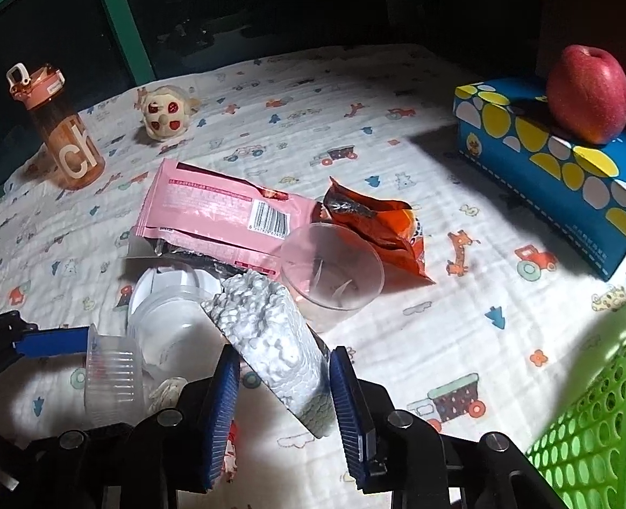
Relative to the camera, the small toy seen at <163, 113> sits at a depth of 428 millimeters.
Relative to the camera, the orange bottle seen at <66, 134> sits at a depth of 370 millimeters.
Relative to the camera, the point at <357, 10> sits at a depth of 619 millimeters.
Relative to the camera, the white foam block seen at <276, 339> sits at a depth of 98 millimeters.
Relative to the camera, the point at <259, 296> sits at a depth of 113 millimeters.
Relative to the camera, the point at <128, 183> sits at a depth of 398 millimeters.
